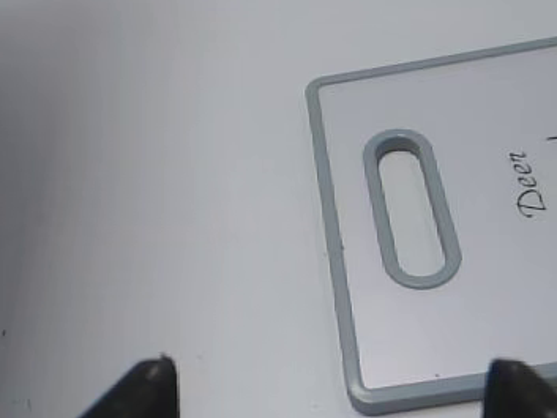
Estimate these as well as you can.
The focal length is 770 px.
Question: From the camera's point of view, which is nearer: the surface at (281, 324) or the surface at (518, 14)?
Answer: the surface at (281, 324)

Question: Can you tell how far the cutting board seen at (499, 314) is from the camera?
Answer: 36 cm

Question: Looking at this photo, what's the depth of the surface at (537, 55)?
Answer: 47 cm

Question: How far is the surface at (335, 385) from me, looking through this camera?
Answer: 36 cm

